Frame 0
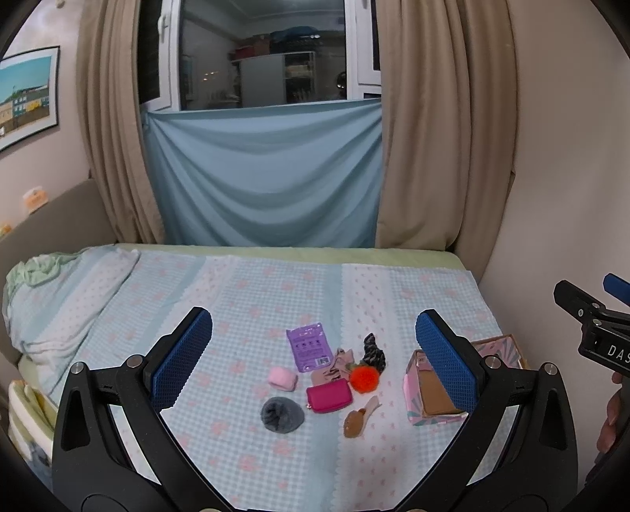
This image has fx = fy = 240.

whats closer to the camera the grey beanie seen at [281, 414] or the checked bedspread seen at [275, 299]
The grey beanie
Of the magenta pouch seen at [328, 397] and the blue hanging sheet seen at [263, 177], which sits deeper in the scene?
The blue hanging sheet
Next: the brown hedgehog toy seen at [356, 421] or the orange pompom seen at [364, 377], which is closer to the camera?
The brown hedgehog toy
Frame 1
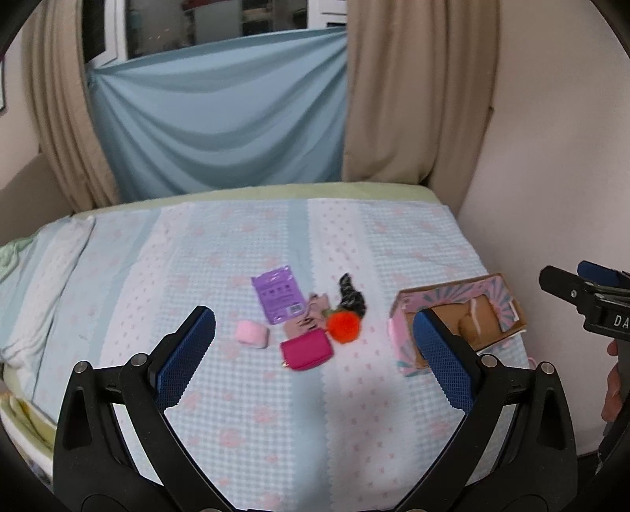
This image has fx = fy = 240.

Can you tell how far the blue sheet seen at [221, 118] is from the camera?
802 millimetres
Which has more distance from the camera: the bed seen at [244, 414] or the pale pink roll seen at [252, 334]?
The pale pink roll
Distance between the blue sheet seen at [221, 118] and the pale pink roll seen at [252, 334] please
794 millimetres
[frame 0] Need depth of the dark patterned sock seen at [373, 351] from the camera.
568 millimetres
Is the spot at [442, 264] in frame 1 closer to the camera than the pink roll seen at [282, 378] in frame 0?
No
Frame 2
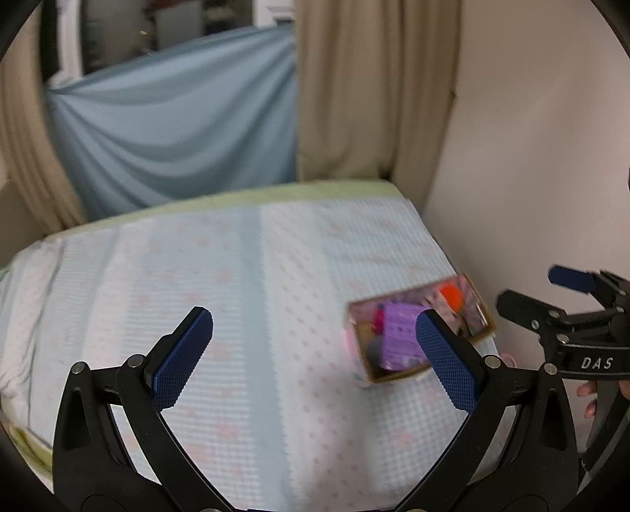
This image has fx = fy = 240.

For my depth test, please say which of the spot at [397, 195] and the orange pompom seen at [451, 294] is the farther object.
The spot at [397, 195]
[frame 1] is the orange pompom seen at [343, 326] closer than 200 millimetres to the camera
No
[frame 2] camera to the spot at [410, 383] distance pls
396 millimetres
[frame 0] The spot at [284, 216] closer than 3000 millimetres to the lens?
Yes
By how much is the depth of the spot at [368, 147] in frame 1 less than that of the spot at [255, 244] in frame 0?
391 millimetres
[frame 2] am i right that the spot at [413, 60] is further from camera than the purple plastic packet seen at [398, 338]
Yes
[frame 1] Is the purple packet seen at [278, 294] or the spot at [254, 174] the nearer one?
The purple packet seen at [278, 294]
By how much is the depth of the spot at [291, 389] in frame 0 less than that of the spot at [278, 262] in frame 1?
155 millimetres
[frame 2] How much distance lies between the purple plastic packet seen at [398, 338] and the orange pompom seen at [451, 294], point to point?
158 millimetres
